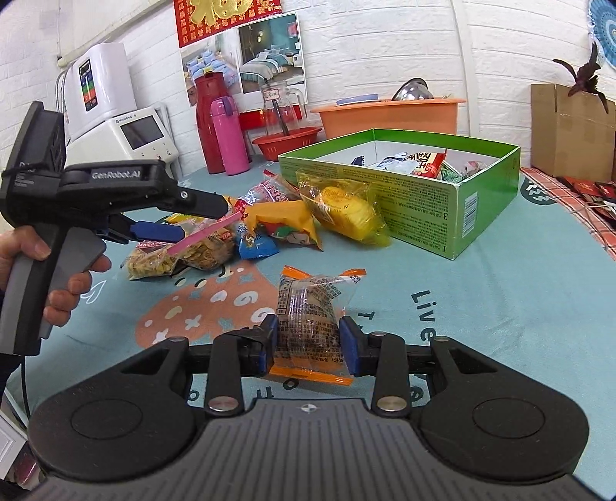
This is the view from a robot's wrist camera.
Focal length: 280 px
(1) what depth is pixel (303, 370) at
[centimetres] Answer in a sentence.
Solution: As far as I can tell, pixel (303, 370) is 13 centimetres from the camera.
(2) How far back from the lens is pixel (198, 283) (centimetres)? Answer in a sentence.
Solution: In camera coordinates, pixel (198, 283) has a depth of 27 centimetres.
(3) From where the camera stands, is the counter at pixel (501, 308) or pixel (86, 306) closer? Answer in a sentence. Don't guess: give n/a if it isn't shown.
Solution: Of the counter at pixel (501, 308) and pixel (86, 306), the shallower in depth is the counter at pixel (501, 308).
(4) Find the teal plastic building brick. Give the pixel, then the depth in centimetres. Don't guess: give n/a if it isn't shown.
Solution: n/a
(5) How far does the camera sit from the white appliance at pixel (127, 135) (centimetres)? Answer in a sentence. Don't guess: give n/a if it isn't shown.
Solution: The distance between the lens and the white appliance at pixel (127, 135) is 69 centimetres.
